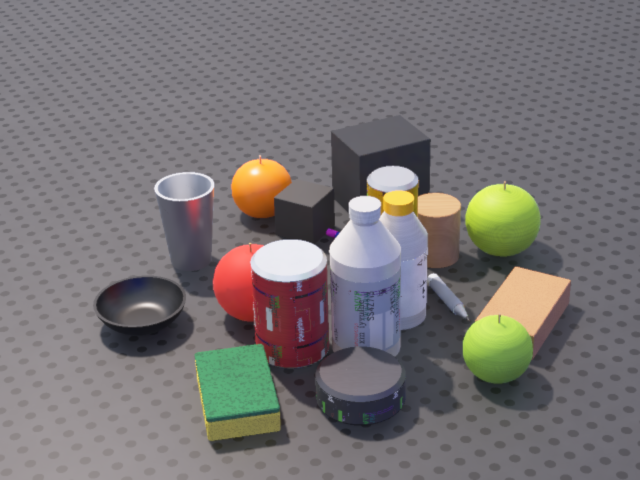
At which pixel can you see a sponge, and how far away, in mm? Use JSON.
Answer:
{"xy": [237, 392], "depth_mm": 1163}

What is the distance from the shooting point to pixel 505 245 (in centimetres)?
137.2

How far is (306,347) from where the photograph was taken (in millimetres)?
1224

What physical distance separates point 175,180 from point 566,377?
48.3 centimetres

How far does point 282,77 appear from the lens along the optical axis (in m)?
1.86

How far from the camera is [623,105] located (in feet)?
5.72

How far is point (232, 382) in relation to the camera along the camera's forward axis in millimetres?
1176

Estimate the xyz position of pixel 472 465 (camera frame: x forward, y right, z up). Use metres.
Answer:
(1.110, 0.135, -0.200)

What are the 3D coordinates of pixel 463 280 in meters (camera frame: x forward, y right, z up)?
(1.369, 0.157, -0.044)

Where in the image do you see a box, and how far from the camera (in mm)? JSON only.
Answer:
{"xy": [375, 153], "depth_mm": 1439}

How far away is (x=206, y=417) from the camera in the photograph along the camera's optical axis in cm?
113.4

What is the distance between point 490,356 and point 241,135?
25.00 inches

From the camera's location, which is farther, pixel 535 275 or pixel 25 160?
pixel 25 160

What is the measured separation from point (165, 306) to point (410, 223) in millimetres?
282

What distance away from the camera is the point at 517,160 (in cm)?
160.9

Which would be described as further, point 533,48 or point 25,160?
point 533,48

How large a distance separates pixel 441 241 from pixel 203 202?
0.865 ft

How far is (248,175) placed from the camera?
1463 mm

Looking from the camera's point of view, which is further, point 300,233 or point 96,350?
point 300,233
